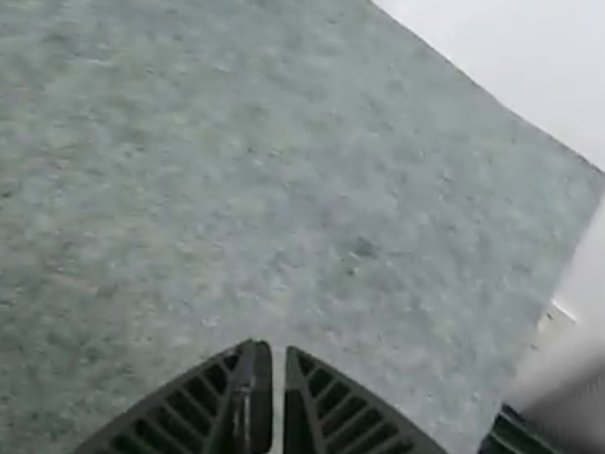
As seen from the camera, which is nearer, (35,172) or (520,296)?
(35,172)

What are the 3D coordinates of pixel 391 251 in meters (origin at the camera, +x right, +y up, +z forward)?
(0.048, -0.013, 0.402)

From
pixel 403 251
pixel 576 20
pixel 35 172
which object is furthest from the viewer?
pixel 576 20

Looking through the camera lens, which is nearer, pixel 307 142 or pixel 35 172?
pixel 35 172

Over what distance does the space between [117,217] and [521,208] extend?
0.831 ft

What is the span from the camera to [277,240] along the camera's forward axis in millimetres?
376

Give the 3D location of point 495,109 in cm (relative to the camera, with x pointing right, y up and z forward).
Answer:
(13.6, 8.2, 51.9)

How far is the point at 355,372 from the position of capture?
34.8 cm

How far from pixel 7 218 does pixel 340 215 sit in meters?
0.166

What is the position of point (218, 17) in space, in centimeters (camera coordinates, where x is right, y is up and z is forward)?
(-5.2, 12.9, 46.2)

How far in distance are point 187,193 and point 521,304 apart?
19.7cm

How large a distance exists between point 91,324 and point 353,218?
156 millimetres

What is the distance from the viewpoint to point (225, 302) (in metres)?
0.342

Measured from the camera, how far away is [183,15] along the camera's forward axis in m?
0.451

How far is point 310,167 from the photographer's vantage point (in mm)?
416

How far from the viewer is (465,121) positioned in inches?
19.60

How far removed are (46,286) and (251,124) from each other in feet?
0.503

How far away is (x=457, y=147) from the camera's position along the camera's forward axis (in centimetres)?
47.7

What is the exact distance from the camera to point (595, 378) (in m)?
0.779

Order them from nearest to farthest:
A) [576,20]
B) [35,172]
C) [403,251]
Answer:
1. [35,172]
2. [403,251]
3. [576,20]

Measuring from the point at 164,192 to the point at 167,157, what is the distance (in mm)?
23

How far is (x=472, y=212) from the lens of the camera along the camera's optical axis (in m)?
0.446

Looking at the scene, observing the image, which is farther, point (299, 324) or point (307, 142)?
point (307, 142)
